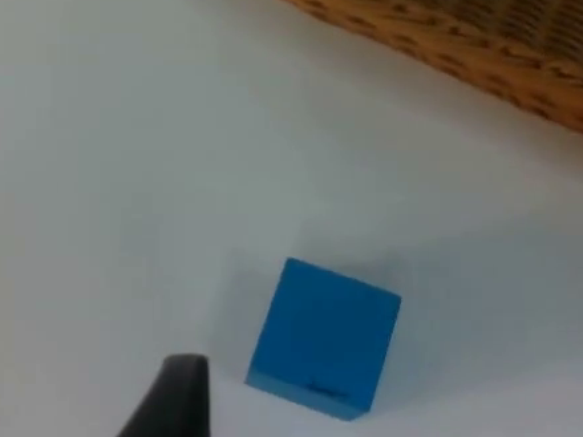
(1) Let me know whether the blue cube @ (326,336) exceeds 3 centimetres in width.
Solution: yes
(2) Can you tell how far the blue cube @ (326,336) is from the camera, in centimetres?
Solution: 32.2 centimetres
